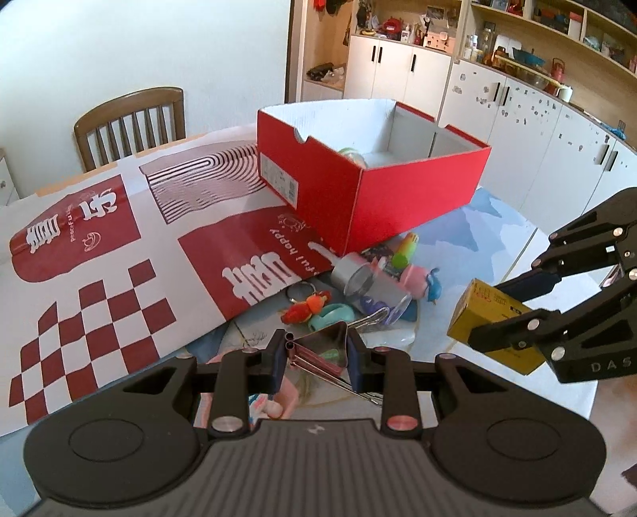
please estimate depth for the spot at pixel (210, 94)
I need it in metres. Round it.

1.07 metres.

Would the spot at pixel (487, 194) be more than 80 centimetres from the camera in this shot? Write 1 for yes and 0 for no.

0

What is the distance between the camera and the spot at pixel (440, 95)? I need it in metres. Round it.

1.78 metres.

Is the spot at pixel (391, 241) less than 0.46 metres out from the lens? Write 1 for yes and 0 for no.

1

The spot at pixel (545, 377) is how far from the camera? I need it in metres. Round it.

0.23 metres.

